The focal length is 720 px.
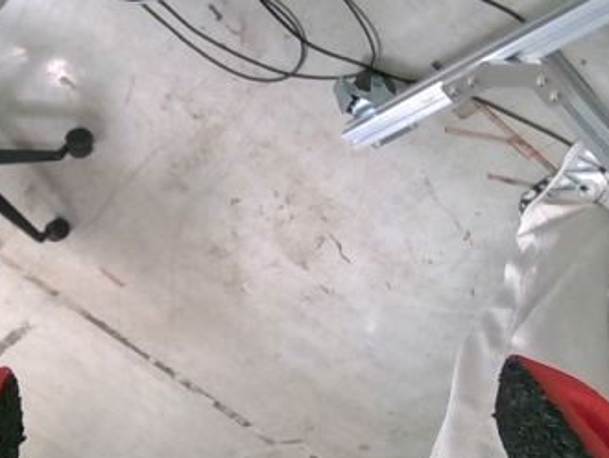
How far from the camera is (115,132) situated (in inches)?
64.93

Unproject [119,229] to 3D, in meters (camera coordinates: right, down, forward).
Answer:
(-0.522, 0.003, 1.961)

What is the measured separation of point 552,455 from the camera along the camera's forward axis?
9.2cm

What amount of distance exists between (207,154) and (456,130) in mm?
559

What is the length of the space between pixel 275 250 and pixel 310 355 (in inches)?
18.17

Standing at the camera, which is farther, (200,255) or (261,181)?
(200,255)

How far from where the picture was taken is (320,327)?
6.499 ft

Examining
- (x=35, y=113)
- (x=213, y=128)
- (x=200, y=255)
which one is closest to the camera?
(x=213, y=128)

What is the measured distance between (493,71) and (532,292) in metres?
0.32

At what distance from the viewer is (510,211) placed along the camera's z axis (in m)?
1.45

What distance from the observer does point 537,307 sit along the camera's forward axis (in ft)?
3.42

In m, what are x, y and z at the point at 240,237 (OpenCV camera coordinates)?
(-0.163, 0.020, 1.793)

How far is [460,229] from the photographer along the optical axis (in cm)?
153.0

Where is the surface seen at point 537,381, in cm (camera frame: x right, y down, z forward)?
(3.0, 2.0, 9.8)

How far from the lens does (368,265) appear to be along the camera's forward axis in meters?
1.71

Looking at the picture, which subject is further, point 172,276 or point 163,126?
point 172,276

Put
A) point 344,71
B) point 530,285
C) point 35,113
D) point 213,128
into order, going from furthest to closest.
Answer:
point 35,113
point 213,128
point 344,71
point 530,285

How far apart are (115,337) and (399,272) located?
1.22 meters

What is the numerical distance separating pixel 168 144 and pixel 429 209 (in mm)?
594

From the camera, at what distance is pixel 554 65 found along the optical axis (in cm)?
102.7

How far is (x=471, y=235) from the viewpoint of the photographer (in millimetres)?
1527

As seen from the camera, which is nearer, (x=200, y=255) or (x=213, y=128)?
(x=213, y=128)
